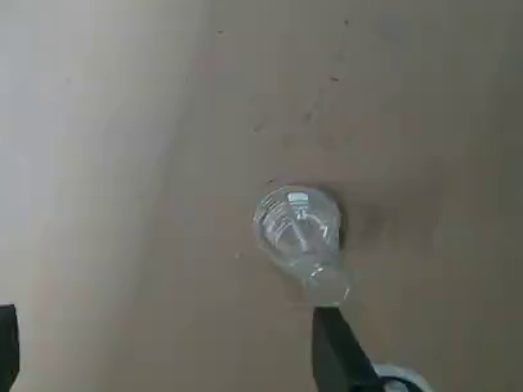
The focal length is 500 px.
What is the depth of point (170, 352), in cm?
53.2
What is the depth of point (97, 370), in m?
0.537
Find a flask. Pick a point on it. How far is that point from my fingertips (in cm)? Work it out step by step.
Where the fingertips would meet: at (168, 311), depth ≈ 15.6 cm
Flask: at (299, 225), depth ≈ 50.7 cm
Forward = object depth - fingertip depth = 50.7 - 15.6 = 35.1 cm
Right of the fingertips ≈ 11.3 cm
Down from the fingertips ≈ 3.6 cm
Total distance = sqrt(forward^2 + right^2 + down^2) = sqrt(35.1^2 + 11.3^2 + 3.6^2) = 37.0 cm
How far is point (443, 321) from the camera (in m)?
0.517
